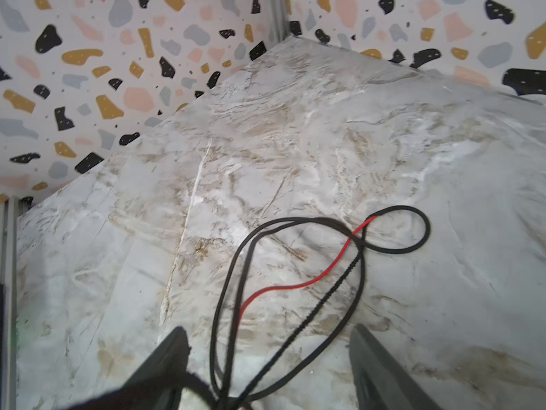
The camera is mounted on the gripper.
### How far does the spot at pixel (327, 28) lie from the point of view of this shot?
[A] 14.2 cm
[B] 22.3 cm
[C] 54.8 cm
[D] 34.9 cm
[C]

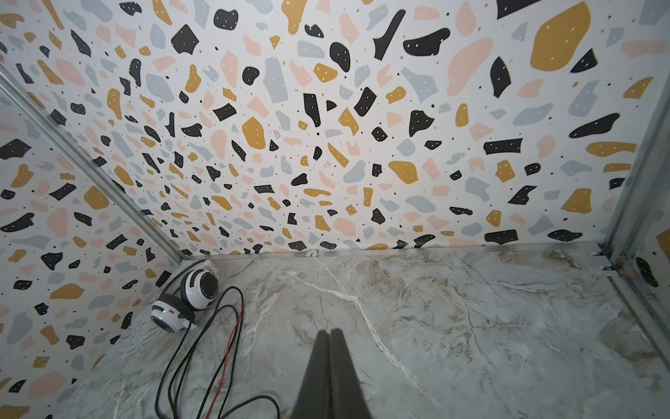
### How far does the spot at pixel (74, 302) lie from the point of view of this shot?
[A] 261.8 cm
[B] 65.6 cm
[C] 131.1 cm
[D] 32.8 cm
[B]

